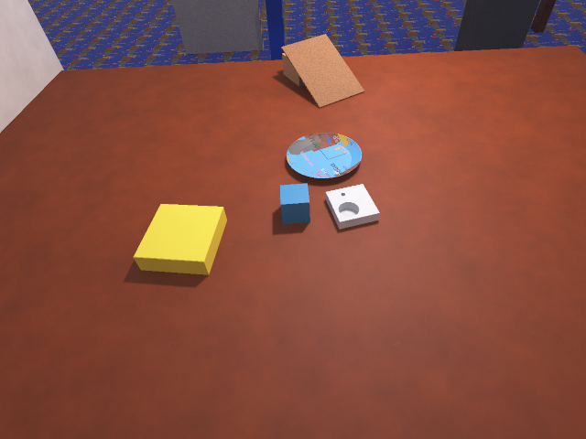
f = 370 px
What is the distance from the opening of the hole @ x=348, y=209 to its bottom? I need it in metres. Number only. 0.014
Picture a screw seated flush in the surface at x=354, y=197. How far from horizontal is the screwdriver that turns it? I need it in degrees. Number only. 90
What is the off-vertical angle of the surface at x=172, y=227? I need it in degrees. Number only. 90
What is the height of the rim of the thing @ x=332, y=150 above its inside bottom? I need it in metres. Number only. 0.011
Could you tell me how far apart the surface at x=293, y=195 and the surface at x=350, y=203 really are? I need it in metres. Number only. 0.094
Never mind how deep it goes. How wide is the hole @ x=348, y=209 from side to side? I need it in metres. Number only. 0.032
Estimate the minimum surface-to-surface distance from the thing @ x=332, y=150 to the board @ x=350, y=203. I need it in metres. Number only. 0.033
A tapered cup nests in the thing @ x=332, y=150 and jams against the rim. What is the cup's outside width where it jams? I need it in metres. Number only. 0.135
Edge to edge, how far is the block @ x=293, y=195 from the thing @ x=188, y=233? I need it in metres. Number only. 0.090
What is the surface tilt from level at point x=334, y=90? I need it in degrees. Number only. 25
